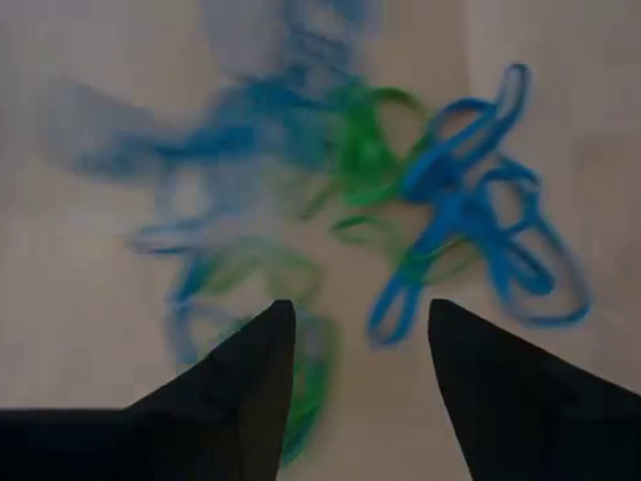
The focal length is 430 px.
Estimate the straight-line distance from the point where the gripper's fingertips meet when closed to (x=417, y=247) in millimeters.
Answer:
106

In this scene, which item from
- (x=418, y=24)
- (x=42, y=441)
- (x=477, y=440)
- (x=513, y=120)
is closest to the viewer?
(x=42, y=441)

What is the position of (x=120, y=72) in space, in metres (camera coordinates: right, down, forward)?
(-0.132, -0.111, 0.288)

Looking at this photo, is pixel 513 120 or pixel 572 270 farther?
pixel 513 120

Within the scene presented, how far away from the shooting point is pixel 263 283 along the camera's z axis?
0.228 m

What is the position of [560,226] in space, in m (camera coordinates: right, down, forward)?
(0.108, -0.006, 0.192)

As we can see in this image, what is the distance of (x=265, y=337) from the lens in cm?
8.3

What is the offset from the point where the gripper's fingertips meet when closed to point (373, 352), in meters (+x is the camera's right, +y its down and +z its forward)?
(0.013, 0.033, 0.095)

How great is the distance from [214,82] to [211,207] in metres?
0.080

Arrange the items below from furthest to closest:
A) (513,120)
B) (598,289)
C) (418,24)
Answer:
(418,24)
(513,120)
(598,289)

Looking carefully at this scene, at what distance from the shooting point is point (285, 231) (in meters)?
0.231

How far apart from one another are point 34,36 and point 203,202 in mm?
206

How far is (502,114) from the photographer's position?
0.210 m

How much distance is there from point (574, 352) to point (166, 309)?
20.4 cm

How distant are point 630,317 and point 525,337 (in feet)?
0.141

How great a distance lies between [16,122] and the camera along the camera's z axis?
306mm

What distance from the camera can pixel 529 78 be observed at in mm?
210

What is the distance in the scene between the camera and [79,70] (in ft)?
0.983

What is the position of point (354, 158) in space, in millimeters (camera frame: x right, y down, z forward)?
(18, -43, 226)

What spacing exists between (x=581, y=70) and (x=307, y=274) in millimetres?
166

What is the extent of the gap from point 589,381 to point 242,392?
0.053 m

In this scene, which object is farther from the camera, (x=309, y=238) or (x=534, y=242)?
(x=309, y=238)

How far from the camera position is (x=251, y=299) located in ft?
0.747

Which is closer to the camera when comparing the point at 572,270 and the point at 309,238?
the point at 572,270

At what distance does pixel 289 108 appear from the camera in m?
0.245

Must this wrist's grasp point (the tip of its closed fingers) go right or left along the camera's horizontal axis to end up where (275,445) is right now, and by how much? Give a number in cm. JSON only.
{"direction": "left", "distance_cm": 2.1}

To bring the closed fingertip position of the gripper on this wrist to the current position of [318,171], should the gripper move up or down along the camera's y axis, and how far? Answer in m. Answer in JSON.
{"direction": "up", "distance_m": 0.057}
